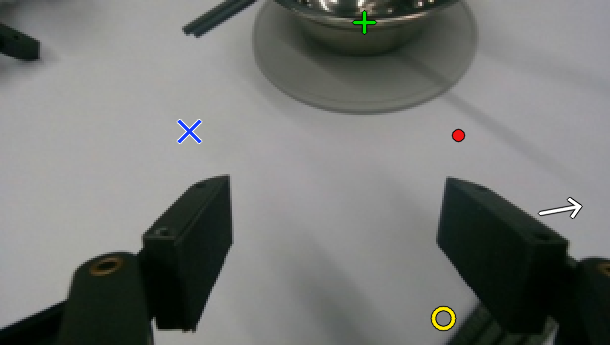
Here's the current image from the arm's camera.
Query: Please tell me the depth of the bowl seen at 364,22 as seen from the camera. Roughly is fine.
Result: 0.16 m
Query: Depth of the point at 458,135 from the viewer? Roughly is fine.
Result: 0.18 m
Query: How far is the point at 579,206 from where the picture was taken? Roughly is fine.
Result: 0.15 m
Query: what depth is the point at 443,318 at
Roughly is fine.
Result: 0.14 m
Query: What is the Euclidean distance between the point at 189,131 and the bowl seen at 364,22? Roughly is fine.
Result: 0.12 m
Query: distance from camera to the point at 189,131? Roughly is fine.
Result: 0.19 m
